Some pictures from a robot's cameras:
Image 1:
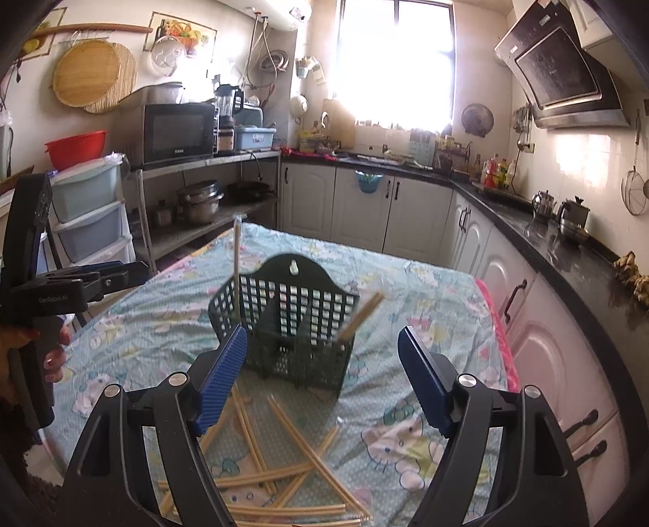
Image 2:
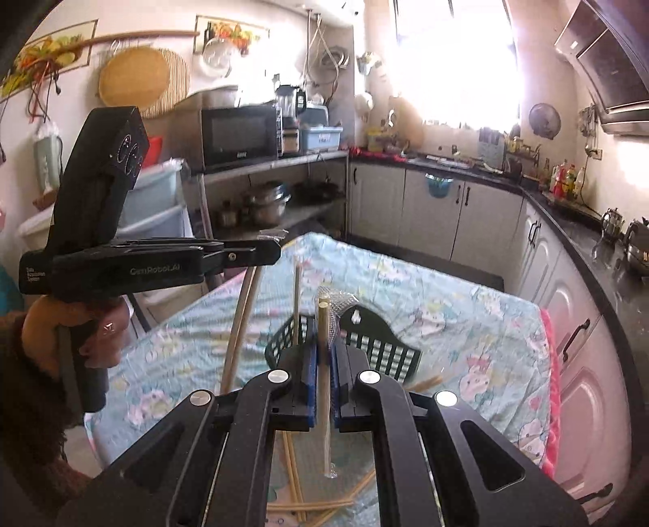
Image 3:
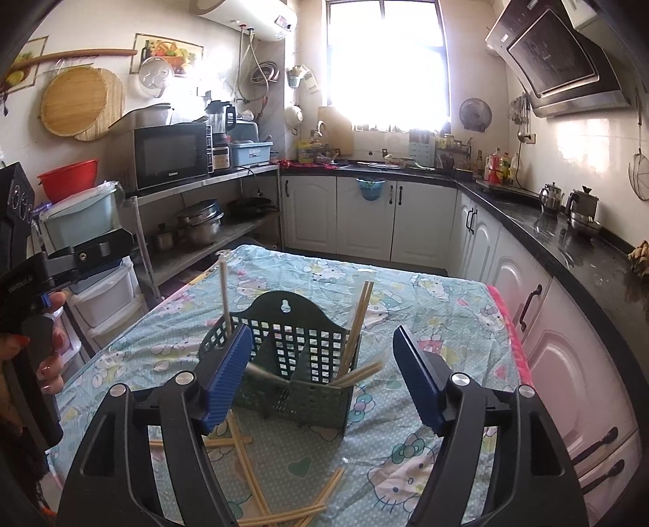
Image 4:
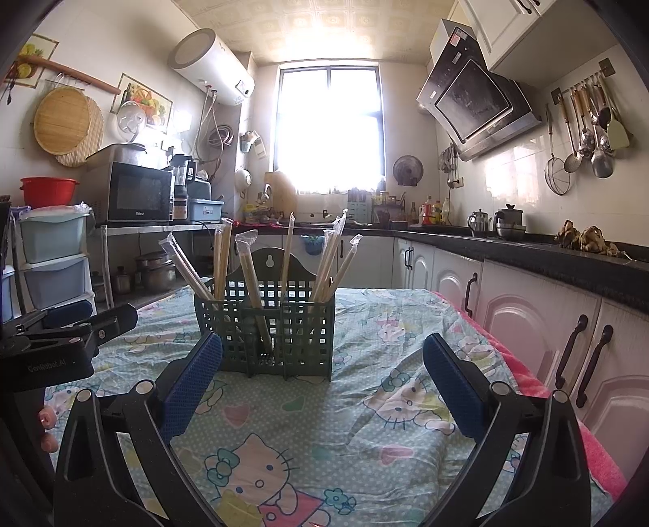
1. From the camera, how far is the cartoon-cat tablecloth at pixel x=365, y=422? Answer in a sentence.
From the viewpoint of this photo, the cartoon-cat tablecloth at pixel x=365, y=422 is 21.7cm away.
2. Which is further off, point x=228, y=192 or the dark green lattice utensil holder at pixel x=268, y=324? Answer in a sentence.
Of point x=228, y=192 and the dark green lattice utensil holder at pixel x=268, y=324, the more remote from the camera is point x=228, y=192.
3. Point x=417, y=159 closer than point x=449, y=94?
no
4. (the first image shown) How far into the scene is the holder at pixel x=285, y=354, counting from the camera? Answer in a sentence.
The holder at pixel x=285, y=354 is at a depth of 29.1cm.
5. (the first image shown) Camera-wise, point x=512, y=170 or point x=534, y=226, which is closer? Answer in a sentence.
Comparing point x=512, y=170 and point x=534, y=226, the smaller distance from the camera belongs to point x=534, y=226.
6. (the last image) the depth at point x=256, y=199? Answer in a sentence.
Point x=256, y=199 sits 232.1cm from the camera.
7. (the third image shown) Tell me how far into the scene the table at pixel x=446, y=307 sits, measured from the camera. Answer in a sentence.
The camera sees the table at pixel x=446, y=307 at a depth of 48.0cm.
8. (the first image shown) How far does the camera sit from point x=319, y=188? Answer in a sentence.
The depth at point x=319, y=188 is 174.7cm.
